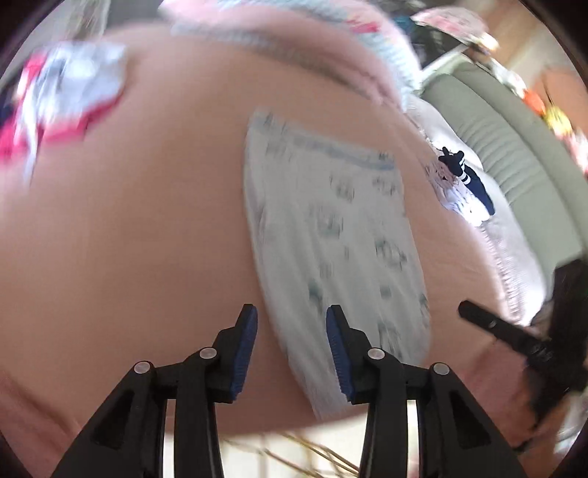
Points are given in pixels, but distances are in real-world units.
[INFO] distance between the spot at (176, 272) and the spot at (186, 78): 382 millimetres
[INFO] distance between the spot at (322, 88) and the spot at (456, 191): 427 millimetres
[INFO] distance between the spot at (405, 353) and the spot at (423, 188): 361 millimetres
